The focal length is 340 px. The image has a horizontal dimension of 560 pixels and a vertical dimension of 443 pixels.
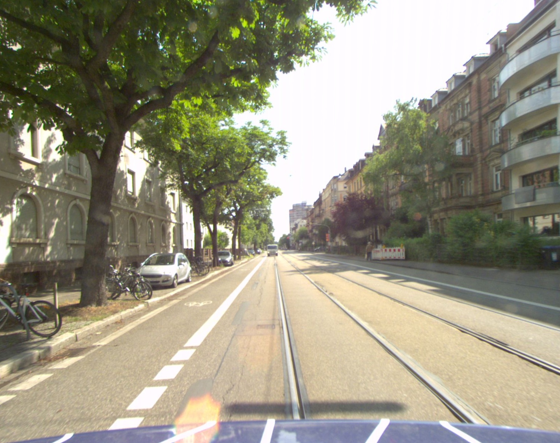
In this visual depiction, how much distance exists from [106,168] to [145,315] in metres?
3.93

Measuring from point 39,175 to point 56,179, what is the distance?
0.99 m

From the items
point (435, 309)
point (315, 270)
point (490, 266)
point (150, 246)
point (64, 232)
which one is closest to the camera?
point (435, 309)

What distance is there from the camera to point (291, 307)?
890 cm

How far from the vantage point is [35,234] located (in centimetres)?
1244

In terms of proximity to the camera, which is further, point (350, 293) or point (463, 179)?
point (463, 179)

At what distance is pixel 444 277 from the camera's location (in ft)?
51.2

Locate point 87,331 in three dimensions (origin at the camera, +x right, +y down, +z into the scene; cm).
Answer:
(-398, 227, 668)

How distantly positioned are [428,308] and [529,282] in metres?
7.44

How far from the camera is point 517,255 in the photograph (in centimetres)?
1625

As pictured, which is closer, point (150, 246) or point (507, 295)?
point (507, 295)

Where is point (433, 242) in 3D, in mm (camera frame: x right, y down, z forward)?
(10848, 1591, 24099)

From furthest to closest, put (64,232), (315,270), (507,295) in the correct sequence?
(315,270), (64,232), (507,295)

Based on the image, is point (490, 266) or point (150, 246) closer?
point (490, 266)

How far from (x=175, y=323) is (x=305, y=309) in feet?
10.6

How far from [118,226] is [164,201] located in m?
9.08

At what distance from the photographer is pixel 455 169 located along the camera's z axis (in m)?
28.9

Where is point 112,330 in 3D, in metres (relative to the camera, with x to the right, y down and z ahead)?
(-3.74, 2.44, 7.21)

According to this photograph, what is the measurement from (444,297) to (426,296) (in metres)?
0.50

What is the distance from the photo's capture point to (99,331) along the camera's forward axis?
6853 millimetres

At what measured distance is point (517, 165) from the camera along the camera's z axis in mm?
23086

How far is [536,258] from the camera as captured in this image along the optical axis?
15.9m

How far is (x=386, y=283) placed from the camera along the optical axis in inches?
540
